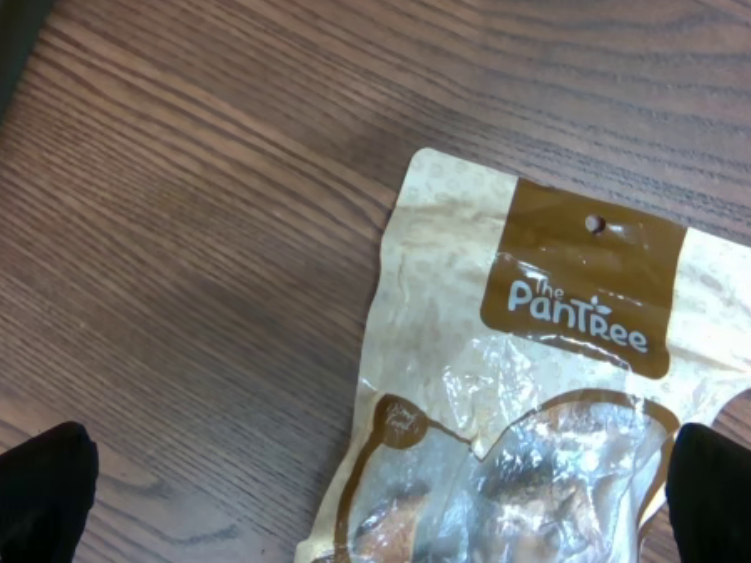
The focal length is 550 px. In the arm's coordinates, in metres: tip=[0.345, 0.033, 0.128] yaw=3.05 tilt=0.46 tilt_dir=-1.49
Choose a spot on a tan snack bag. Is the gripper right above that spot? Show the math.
Tan snack bag: pixel (577, 321)
Going straight down, the gripper lands at: (395, 349)
Gap right in the picture ~ 0.067 m
Gap up in the picture ~ 0.013 m
Picture right, in the arm's axes = (cos(yaw), sin(yaw)) = (cos(3.05), sin(3.05)) = (-0.996, 0.091)
Picture up, in the arm's axes = (-sin(yaw), cos(yaw)) = (-0.091, -0.996)
Move = gap right * picture right + gap up * picture up = 0.067 * (-0.996, 0.091) + 0.013 * (-0.091, -0.996) = (-0.068, -0.007) m
Target = tip + move = (0.345, 0.033) + (-0.068, -0.007) = (0.277, 0.026) m
Distance to move = sqrt((-0.068)**2 + (-0.007)**2) = 0.068 m
Lined up (within 0.02 m)? 0.068 >= 0.02, so no
